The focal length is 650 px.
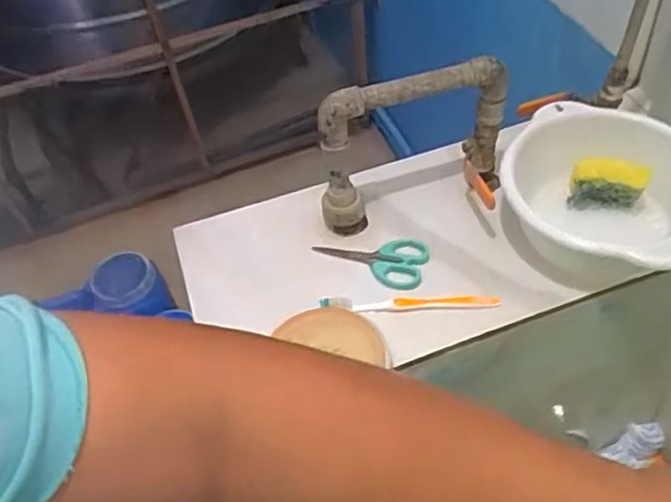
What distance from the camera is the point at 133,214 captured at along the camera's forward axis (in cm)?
203.1

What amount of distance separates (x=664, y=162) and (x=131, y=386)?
0.599m

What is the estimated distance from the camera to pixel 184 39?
5.694 feet

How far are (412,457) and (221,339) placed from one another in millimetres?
106

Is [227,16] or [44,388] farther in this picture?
[227,16]

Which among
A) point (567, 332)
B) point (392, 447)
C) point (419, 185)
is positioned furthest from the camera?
point (419, 185)

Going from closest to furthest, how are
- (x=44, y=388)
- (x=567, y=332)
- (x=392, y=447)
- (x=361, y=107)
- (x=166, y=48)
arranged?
(x=44, y=388), (x=392, y=447), (x=361, y=107), (x=567, y=332), (x=166, y=48)

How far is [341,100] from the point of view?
0.587 meters

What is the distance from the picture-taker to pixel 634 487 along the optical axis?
12.59 inches

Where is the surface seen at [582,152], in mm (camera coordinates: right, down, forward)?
(266, -105, 680)

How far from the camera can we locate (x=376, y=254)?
26.74 inches

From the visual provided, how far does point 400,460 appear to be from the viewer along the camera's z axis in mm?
297

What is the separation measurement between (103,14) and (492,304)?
146.3cm

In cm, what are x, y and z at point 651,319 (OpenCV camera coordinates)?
(33.4, 7.2, 66.2)

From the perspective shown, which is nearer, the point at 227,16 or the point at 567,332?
the point at 567,332

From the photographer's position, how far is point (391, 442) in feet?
0.972

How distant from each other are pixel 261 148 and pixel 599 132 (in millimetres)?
1429

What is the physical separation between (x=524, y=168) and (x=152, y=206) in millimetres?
1546

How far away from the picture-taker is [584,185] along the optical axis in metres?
0.647

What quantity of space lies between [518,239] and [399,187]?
0.512ft

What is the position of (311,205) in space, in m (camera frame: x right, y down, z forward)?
(-0.026, -0.052, 0.744)

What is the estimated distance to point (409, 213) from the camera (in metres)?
0.738

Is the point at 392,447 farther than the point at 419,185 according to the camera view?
No
